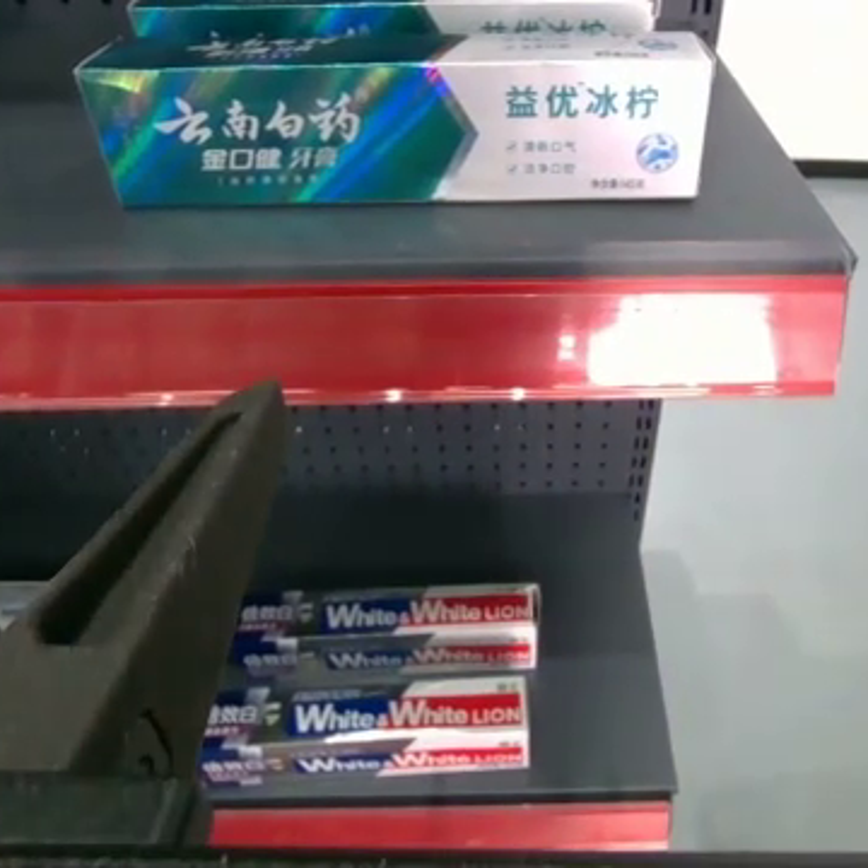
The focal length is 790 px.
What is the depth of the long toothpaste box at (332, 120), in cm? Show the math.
Physical size ~ 21.2 cm
Endpoints: (95, 123), (705, 116)
Size in pixels = sqrt((705 - 95)**2 + (123 - 116)**2) = 610 px
Depth = focal length * physical size / size in pixels = 790 * 21.2 / 610 = 27.5 cm
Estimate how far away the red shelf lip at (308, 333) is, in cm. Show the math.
Physical size ~ 4.0 cm
Endpoints: (308, 283), (310, 401)
Size in pixels = sqrt((310 - 308)**2 + (401 - 283)**2) = 118 px
Depth = focal length * physical size / size in pixels = 790 * 4.0 / 118 = 26.8 cm
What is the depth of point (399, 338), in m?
0.265
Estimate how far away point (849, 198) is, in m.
2.455
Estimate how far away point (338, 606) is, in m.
0.615
